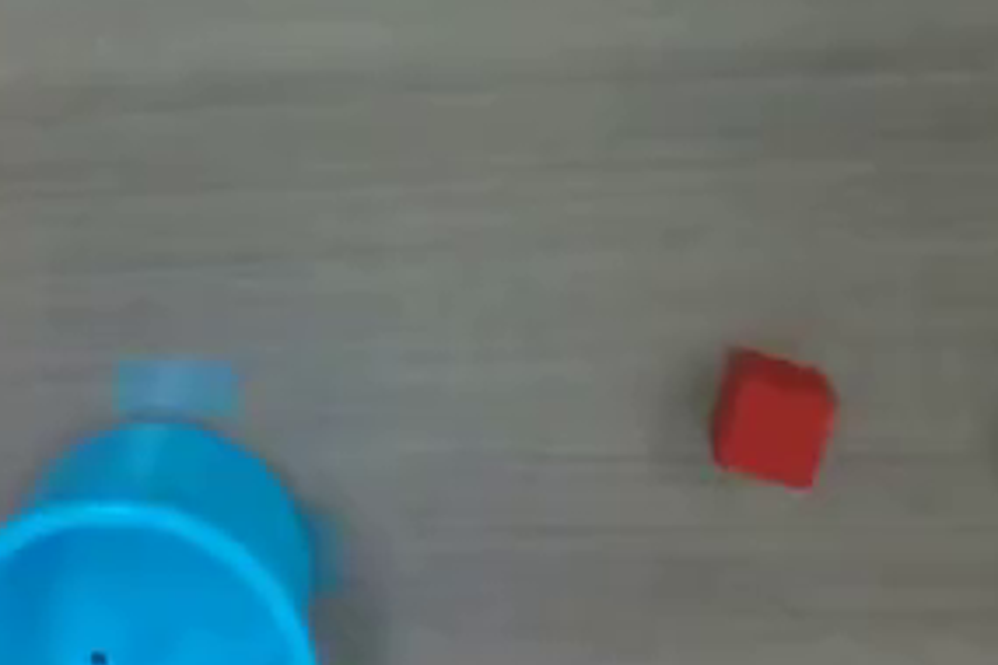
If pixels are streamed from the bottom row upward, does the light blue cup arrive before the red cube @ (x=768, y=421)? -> Yes.
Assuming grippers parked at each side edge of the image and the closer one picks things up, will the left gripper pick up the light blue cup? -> Yes.
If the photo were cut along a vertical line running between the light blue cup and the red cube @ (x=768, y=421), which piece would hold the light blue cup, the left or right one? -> Left.
